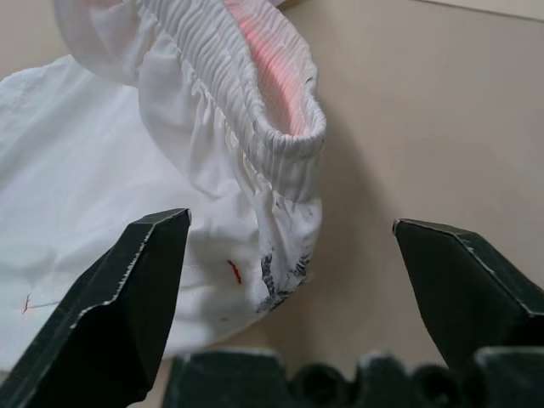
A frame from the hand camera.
**Question:** So how far away from us is point column 189, row 90 in this picture?
**Answer:** 5.2 inches

**Question:** Tell me how far it is between point column 263, row 274 and point column 189, row 90.
**Answer:** 3.1 inches

**Question:** how about point column 263, row 274, is it farther than 2 inches from the camera
True or false?
**Answer:** True

